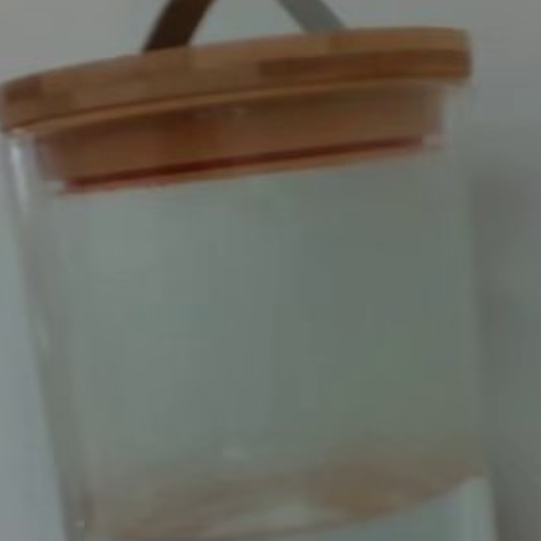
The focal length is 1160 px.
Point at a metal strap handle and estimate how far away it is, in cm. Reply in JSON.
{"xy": [177, 22], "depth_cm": 38.0}
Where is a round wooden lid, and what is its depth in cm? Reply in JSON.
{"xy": [187, 77], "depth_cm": 32.1}
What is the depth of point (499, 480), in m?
0.498
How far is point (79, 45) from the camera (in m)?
0.621
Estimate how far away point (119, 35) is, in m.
0.597
